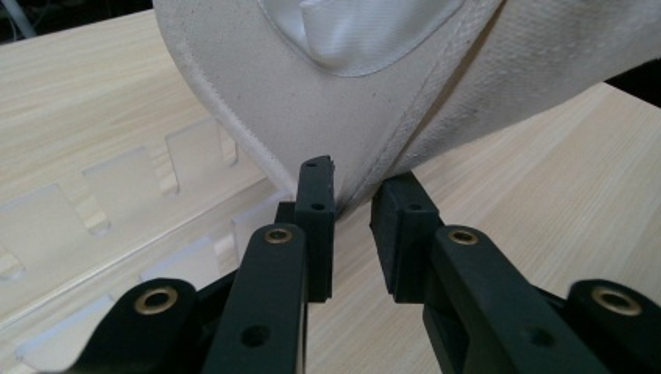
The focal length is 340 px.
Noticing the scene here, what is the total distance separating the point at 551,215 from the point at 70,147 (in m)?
0.35

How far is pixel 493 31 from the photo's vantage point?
6.9cm

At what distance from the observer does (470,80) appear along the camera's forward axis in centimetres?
7.5

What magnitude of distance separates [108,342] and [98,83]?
12.19 inches

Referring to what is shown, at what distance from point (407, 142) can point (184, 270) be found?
156 millimetres

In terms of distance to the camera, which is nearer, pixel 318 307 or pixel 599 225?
pixel 318 307

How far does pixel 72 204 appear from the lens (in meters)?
0.16

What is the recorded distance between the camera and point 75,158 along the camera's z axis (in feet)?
0.77

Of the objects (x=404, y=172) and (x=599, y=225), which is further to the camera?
(x=599, y=225)

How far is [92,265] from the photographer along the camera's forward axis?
0.18 meters

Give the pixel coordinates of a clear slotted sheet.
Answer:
[117, 187]

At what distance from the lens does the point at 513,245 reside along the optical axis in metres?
0.22

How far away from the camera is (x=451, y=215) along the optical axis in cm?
23.3

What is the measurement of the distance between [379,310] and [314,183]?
0.395 feet

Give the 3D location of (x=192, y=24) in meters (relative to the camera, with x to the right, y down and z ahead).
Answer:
(-0.059, -0.069, 0.143)

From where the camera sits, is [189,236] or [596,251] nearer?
[189,236]

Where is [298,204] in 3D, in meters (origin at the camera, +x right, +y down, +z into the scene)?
(-0.008, 0.004, 0.085)

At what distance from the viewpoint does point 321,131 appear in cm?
13.7
